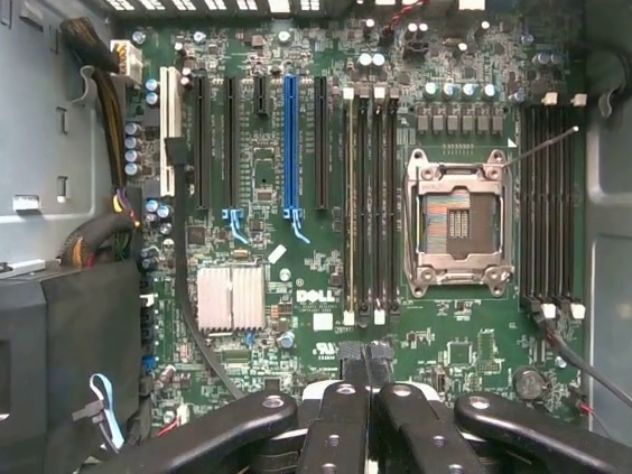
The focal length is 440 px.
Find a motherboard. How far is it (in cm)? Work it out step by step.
Location: (364, 210)
Endpoints: (146, 208), (582, 202)
Size in the image = sqrt((582 - 146)**2 + (208 - 202)**2) = 436 px
True size ~ 30.3 cm
Depth = focal length * true size / size in the image = 440 * 30.3 / 436 = 30.6 cm
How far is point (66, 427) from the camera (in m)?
0.201
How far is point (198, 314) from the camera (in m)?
0.295
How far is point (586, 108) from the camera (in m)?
0.312
